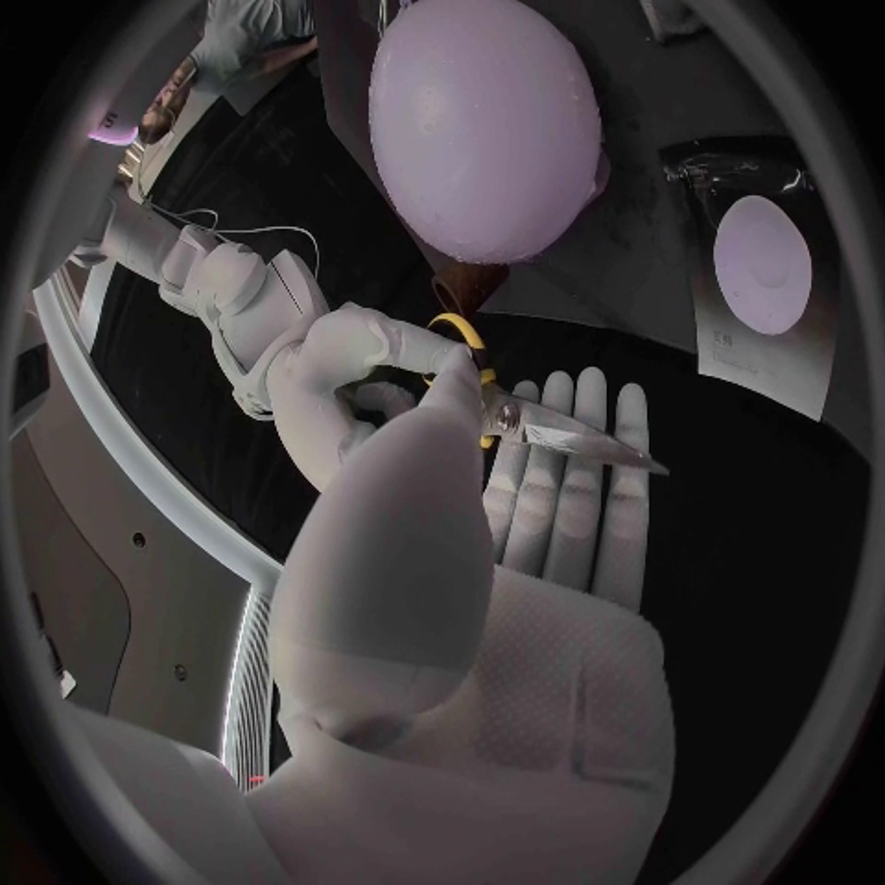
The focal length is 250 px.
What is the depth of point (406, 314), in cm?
116.6
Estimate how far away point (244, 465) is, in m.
1.110
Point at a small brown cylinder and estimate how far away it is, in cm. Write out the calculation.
Pixel: (460, 286)
Opposite edges: (452, 264), (486, 298)
Apparent size = √((486 - 452)² + (298 - 264)²) = 48 px
Real size ≈ 6.7 cm
Distance from the camera = focal length · real size / apparent size = 250 · 6.7 / 48 = 34.9 cm
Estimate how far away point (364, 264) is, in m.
1.018
